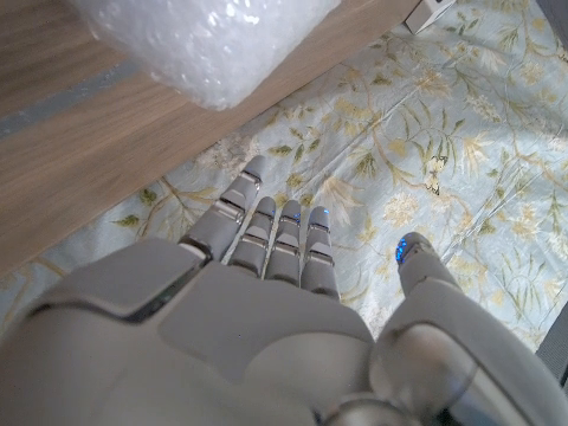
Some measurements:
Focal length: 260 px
What is the depth value of the roll near x=204, y=43, in centimetres? A rough figure will do. Spell it out.
ten centimetres
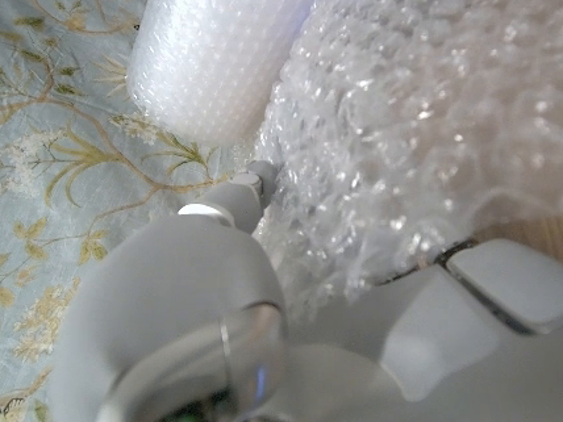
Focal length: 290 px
What is the depth value of the point at x=111, y=88, in centimetres? A rough figure will do. Spell it out.
sixty-three centimetres
